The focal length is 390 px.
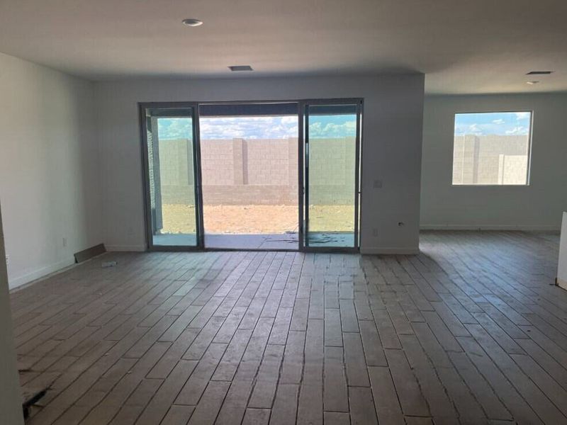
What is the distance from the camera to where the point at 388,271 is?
4805 mm

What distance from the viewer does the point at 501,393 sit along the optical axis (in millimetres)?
2238

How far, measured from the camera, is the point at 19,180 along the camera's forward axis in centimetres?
434

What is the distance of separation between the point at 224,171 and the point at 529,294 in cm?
896

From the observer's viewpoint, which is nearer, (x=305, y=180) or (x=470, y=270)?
(x=470, y=270)

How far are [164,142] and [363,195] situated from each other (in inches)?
121

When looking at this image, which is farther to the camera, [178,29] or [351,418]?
[178,29]

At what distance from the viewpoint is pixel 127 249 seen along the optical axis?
19.7ft

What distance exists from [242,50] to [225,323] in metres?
2.74

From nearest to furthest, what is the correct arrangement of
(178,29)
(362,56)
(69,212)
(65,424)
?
(65,424) < (178,29) < (362,56) < (69,212)

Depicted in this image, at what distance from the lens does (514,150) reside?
300 inches

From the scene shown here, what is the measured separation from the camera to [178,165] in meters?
5.97

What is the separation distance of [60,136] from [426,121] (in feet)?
20.4

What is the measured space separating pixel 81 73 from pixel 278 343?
4.42 metres

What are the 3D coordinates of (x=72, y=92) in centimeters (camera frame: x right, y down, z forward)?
(-284, -162, 529)

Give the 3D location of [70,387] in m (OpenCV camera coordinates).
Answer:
(-1.27, 1.04, 2.34)

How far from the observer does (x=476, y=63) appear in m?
4.73

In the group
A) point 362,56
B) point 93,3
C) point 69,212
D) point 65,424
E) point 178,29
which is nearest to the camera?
point 65,424

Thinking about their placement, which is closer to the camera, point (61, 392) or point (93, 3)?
point (61, 392)

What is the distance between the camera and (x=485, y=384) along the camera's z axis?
232 centimetres

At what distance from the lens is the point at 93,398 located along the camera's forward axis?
2225mm

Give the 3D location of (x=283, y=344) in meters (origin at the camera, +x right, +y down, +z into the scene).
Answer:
(0.00, 0.96, 2.86)

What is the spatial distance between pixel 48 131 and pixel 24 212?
1.06 m
